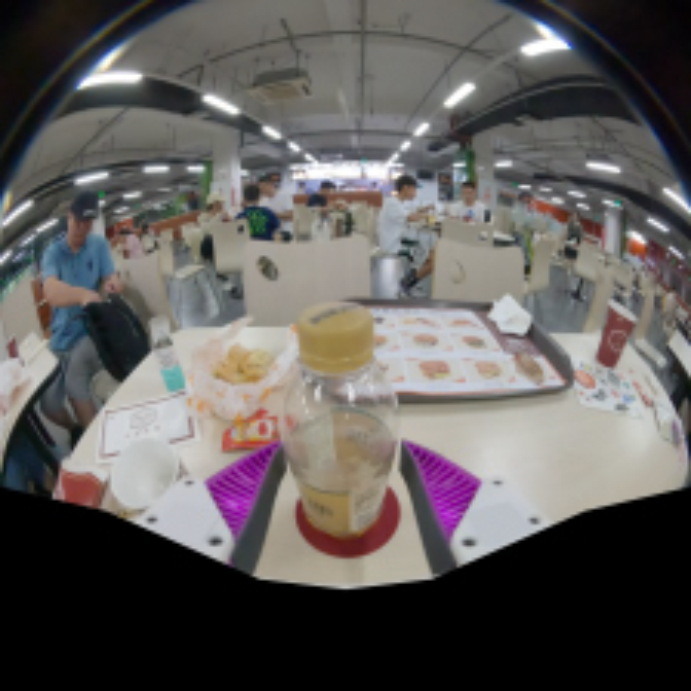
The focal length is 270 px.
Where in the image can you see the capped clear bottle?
(340, 427)

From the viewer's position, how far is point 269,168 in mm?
6017

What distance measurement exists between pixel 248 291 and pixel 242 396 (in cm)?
49.0

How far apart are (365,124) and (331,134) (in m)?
1.004

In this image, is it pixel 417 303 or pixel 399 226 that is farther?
pixel 399 226

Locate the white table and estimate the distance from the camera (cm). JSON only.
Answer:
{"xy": [525, 464], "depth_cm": 22.1}

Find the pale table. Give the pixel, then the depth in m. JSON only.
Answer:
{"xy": [541, 448], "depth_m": 0.233}

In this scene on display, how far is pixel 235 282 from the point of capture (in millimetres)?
2747

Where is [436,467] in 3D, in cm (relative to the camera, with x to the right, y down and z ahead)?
(4.0, 5.6, 10.8)

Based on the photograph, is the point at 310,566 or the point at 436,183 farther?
the point at 436,183

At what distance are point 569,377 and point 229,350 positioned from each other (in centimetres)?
51.9

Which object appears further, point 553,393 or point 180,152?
point 180,152

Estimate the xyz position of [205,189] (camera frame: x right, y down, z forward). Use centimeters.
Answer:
(-348.4, -378.3, 510.3)

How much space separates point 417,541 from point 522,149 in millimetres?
7634

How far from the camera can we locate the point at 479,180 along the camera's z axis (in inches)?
197.66

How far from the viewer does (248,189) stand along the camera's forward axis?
188.2 centimetres

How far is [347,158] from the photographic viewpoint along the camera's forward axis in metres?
6.057

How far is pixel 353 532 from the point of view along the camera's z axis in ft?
0.527

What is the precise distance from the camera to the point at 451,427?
281mm

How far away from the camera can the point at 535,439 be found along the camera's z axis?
24.7 cm
